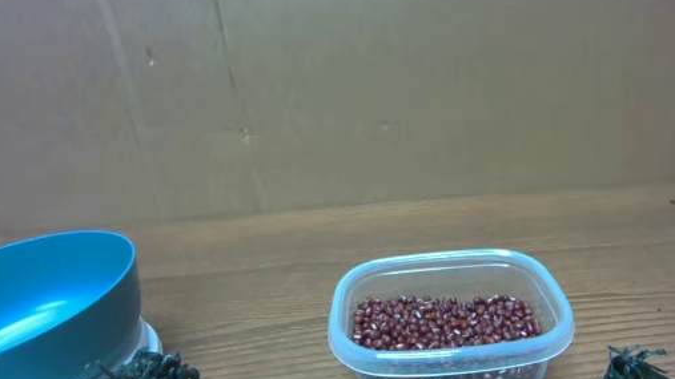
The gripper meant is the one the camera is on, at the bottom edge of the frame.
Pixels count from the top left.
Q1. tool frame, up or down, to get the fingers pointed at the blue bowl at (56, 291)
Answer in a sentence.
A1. Go down.

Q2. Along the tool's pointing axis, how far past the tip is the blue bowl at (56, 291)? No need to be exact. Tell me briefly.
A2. Around 24 centimeters to go.

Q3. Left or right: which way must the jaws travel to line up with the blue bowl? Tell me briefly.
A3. Going by the photo, left.

